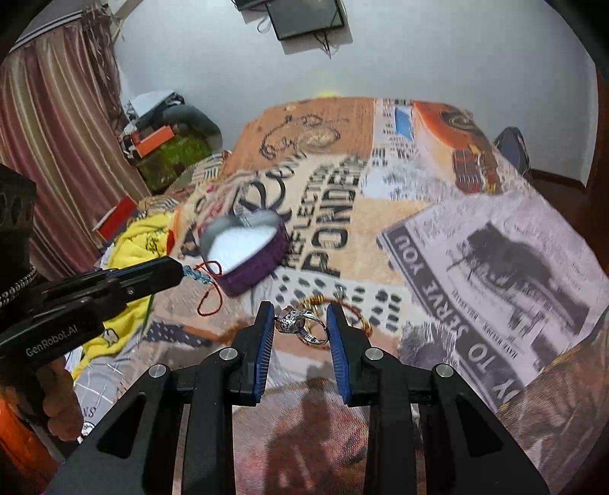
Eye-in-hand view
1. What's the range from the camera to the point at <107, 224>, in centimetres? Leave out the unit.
94.9
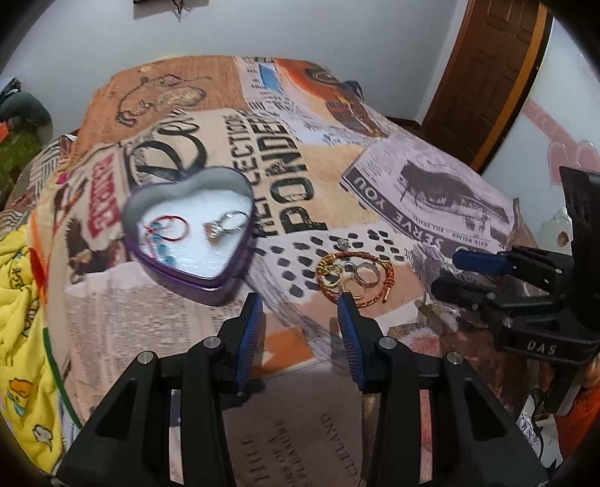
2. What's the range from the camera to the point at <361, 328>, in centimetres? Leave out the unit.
8.9
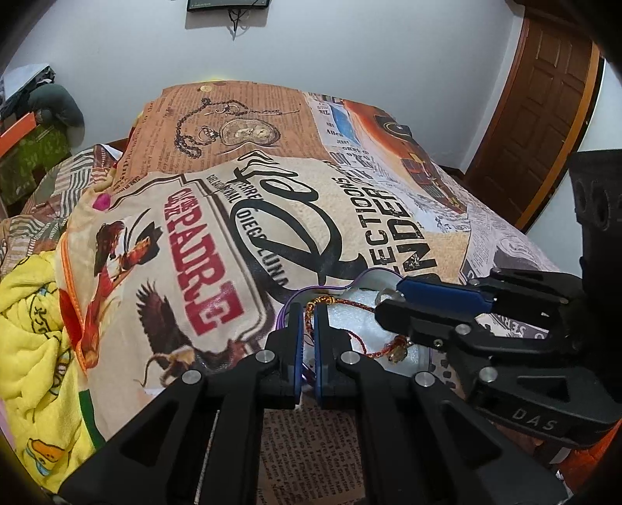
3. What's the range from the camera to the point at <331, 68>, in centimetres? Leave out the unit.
105.9
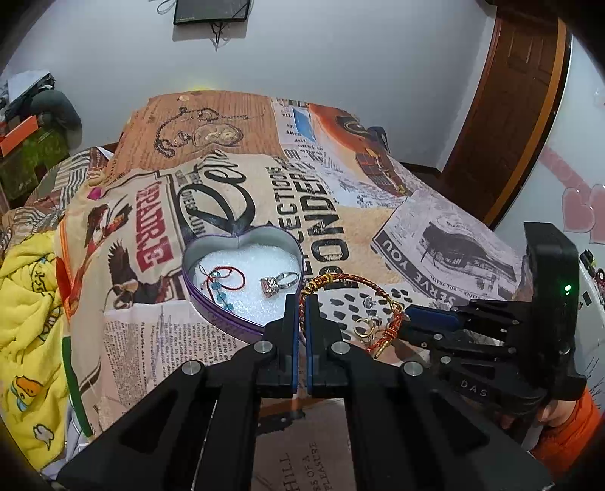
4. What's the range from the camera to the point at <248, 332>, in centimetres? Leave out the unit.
15.0
